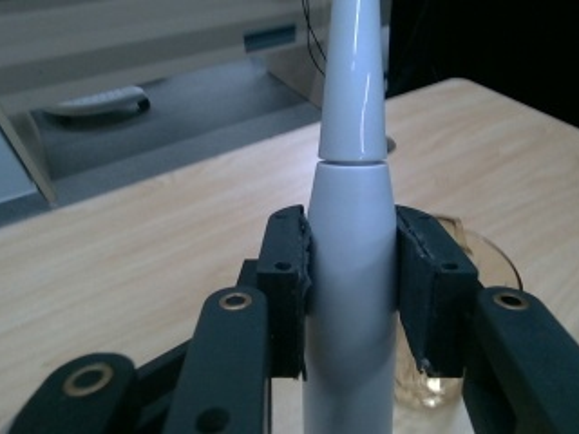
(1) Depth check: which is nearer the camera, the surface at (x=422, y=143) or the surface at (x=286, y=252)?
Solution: The surface at (x=286, y=252)
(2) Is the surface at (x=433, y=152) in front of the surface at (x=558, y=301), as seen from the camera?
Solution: No
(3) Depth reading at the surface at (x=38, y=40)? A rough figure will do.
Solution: 1081 millimeters
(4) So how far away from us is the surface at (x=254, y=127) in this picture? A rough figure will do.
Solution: 1616 millimeters
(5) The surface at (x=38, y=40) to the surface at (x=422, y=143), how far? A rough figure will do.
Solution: 1099 millimeters
